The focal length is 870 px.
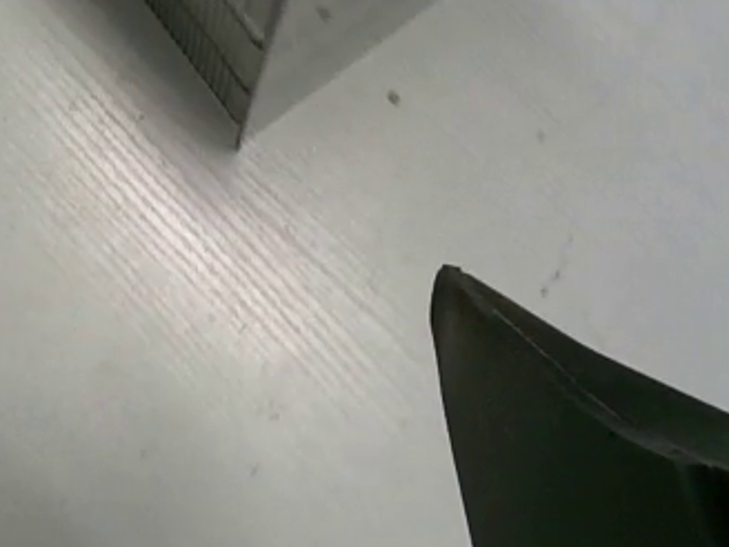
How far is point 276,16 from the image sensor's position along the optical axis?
253 mm

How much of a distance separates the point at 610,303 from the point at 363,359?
0.120 metres

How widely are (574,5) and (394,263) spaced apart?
0.527ft

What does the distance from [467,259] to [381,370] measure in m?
0.065

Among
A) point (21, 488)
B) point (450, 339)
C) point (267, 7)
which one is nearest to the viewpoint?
point (450, 339)

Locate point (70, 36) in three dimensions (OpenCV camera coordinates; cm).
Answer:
(-13.6, -10.9, 38.2)

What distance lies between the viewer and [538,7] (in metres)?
0.435

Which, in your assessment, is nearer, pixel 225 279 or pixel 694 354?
pixel 225 279

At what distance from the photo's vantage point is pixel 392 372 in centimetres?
39.9

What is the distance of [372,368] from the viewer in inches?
15.63

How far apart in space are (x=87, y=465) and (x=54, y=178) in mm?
126

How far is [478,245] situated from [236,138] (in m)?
0.122

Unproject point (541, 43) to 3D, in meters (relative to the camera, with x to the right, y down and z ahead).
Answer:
(0.086, -0.113, 0.433)

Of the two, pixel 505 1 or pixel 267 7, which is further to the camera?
pixel 505 1

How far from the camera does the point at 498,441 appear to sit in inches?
4.77

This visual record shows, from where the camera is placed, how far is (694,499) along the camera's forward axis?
7.2cm

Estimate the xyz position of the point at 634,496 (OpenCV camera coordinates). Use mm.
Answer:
(23, 19, 82)

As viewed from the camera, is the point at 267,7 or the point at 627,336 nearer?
the point at 267,7

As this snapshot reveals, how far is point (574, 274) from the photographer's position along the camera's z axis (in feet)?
1.388

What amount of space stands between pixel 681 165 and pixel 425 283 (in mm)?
142

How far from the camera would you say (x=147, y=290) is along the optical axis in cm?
37.8

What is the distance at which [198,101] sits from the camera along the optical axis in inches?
15.43

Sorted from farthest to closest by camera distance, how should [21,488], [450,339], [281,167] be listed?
1. [281,167]
2. [21,488]
3. [450,339]
